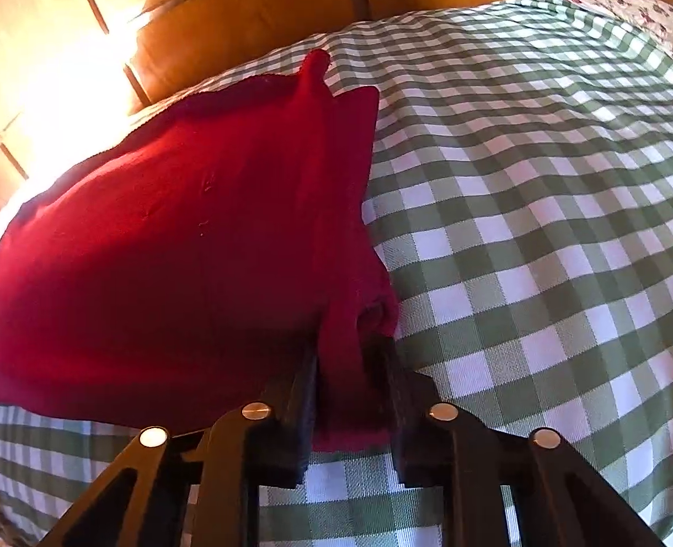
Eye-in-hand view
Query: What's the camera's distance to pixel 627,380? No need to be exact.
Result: approx. 0.09 metres
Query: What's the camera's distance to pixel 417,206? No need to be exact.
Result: approx. 0.16 metres
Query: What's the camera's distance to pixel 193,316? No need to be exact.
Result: approx. 0.12 metres
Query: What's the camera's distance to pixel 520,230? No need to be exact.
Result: approx. 0.14 metres
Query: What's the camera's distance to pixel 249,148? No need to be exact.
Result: approx. 0.17 metres
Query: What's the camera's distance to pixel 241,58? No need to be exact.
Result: approx. 0.45 metres
